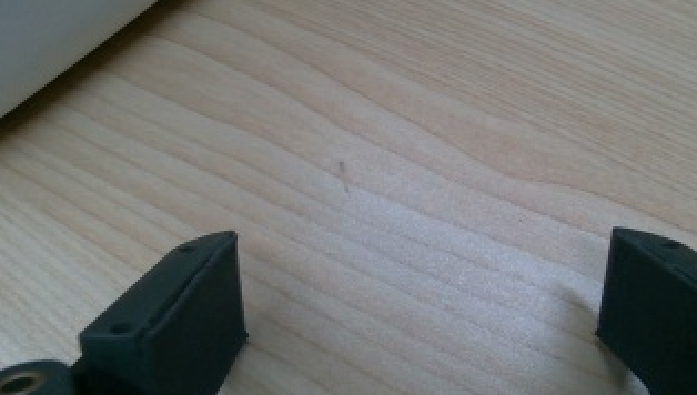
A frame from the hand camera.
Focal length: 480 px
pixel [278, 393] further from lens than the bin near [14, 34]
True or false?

False.

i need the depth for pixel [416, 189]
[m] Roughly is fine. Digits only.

0.12

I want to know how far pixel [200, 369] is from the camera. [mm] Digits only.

74

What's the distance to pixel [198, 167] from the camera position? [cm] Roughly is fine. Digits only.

13

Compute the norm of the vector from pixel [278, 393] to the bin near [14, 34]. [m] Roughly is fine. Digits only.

0.11

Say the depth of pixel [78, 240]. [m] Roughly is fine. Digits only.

0.12

